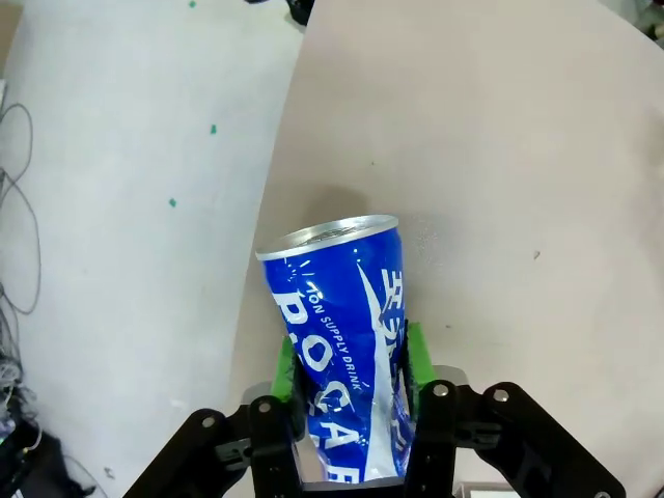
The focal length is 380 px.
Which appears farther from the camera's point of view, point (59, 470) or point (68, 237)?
point (59, 470)

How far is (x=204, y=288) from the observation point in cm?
105.8

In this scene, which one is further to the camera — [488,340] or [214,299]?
[214,299]

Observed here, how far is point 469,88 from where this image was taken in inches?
5.82

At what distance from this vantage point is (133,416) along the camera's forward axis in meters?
1.179

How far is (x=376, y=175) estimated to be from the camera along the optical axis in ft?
0.518

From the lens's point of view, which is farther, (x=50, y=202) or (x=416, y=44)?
(x=50, y=202)

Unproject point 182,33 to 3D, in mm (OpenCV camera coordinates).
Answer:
(-431, -634, 891)

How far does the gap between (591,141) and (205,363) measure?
1169mm

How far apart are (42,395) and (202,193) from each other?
1.186 meters

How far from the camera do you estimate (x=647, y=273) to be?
0.546ft

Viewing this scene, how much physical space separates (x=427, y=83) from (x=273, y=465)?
0.500 feet

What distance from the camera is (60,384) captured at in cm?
116.3

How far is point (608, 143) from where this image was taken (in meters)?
0.151

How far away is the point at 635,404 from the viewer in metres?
0.189

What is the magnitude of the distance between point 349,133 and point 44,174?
129.4cm

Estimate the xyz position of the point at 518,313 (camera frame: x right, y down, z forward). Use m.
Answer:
(0.093, 0.030, 0.172)

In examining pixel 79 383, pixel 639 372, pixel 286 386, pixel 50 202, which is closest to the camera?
pixel 286 386

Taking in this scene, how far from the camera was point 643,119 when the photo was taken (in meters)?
0.146

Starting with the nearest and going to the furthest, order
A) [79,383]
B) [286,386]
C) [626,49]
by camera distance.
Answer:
[286,386] → [626,49] → [79,383]

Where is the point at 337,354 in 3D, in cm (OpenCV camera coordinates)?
(0.2, 3.3, 12.1)

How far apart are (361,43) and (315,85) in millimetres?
28

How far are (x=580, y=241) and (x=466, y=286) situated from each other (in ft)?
0.221
